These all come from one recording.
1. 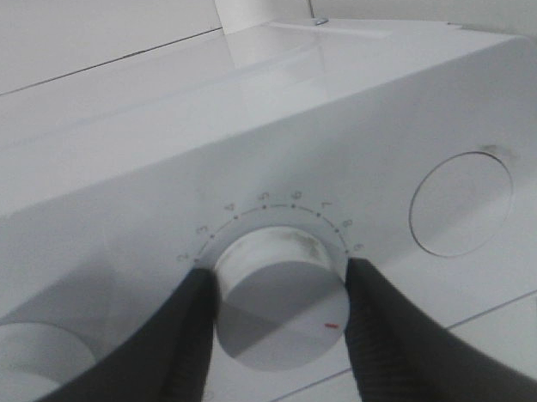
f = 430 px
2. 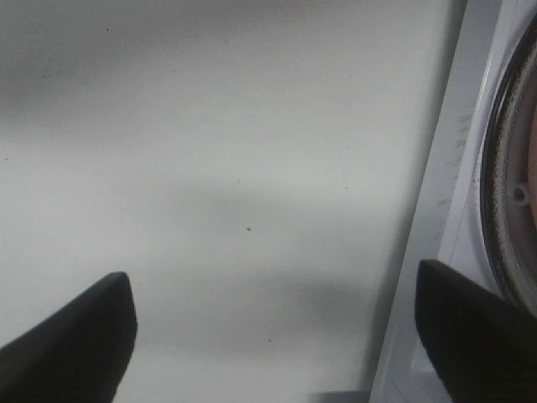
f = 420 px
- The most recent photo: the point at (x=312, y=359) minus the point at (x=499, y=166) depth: 61 mm.
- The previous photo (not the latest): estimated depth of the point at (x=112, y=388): 67 mm.
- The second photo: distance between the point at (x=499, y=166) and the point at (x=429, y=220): 45 mm.
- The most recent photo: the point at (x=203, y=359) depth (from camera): 248 mm.
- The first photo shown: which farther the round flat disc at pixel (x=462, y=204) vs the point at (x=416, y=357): The round flat disc at pixel (x=462, y=204).
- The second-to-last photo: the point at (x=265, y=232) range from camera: 115 mm.
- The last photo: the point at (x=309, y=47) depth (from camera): 237 mm.
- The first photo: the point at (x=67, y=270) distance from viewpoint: 113 mm.
